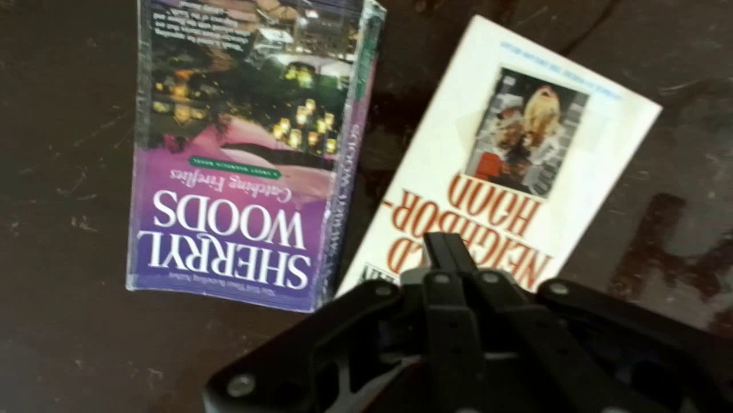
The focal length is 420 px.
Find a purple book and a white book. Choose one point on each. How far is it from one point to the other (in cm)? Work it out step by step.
Purple book: at (253, 93), depth ≈ 20.9 cm
White book: at (533, 129), depth ≈ 21.9 cm
Difference across the image ≈ 14.4 cm
Depth difference = 21.9 − 20.9 = 1.0 cm
Distance = √(difference across the image² + depth difference²) = √(14.4² + 1.0²) = 14.4 cm
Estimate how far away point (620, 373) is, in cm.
10.6
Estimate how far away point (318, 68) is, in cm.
20.5
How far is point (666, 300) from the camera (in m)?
0.247
